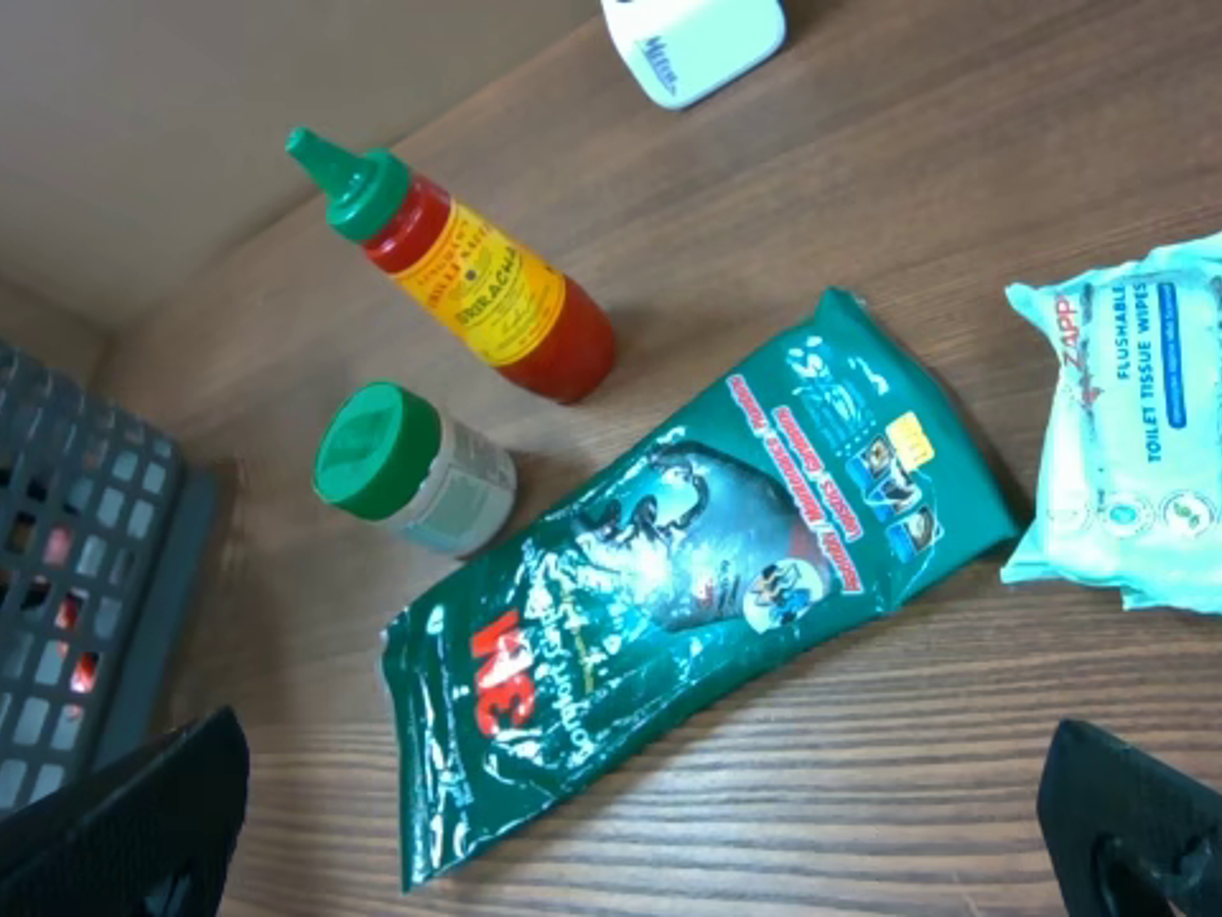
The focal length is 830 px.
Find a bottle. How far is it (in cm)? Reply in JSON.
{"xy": [525, 317], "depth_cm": 39.0}
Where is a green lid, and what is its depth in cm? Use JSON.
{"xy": [383, 436], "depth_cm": 38.2}
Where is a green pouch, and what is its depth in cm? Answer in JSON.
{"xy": [800, 500], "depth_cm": 32.1}
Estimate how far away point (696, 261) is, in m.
0.437
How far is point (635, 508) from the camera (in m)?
0.367
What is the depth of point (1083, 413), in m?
0.247
